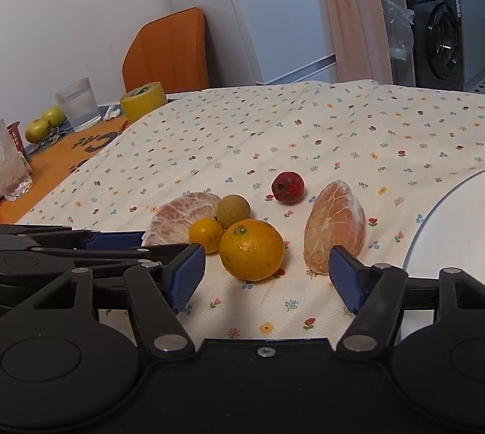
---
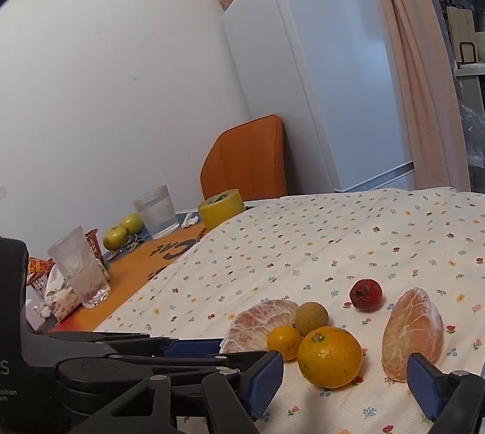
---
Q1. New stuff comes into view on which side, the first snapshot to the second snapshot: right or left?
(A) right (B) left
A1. (B)

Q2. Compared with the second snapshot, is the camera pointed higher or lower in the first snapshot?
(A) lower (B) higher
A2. (A)

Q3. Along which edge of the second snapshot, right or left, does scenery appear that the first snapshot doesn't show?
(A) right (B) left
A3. (B)

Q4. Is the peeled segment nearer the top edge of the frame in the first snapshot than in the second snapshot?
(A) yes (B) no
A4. (A)

